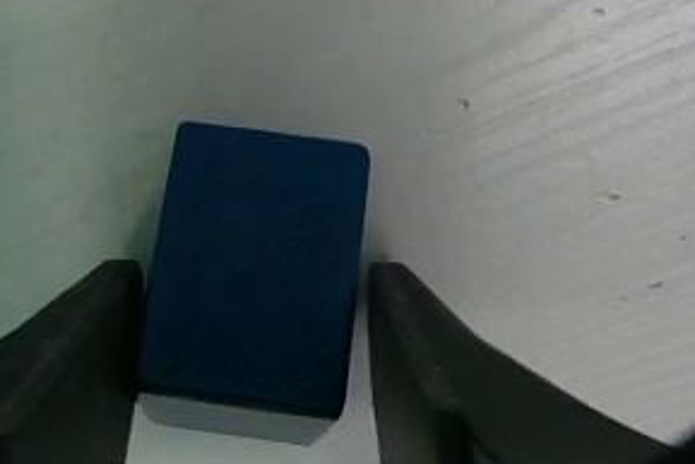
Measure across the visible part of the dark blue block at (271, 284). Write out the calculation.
Real size ≈ 2.9 cm
Edge pixels: (153, 271), (353, 293)
Size in pixels = √((353 − 153)² + (293 − 271)²) = 201 px
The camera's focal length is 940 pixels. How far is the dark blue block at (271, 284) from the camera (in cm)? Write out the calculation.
Distance = focal length × real size / size in pixels = 940 × 2.9 / 201 = 13.6 cm
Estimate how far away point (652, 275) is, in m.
0.15
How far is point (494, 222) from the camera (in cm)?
14.6
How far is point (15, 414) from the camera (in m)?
0.09
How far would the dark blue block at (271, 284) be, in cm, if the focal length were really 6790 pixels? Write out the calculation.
Distance = focal length × real size / size in pixels = 6790 × 2.9 / 201 = 98.0 cm
